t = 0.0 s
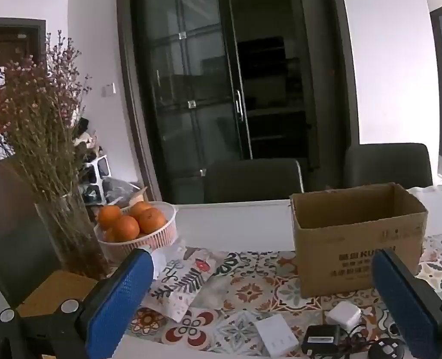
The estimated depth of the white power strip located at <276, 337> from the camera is 353 mm.
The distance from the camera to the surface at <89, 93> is 1911 mm.
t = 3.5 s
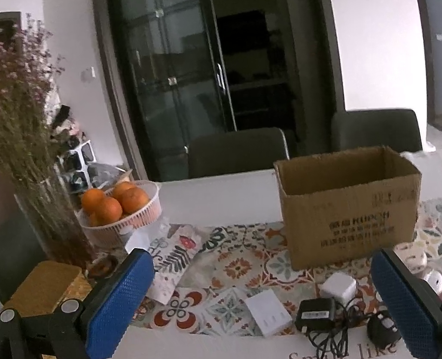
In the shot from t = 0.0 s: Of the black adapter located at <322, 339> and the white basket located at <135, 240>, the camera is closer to the black adapter.
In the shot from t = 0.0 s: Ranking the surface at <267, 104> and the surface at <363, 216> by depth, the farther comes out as the surface at <267, 104>.
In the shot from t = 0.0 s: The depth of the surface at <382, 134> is 1426 mm.
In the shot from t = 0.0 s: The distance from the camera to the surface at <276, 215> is 774 mm.
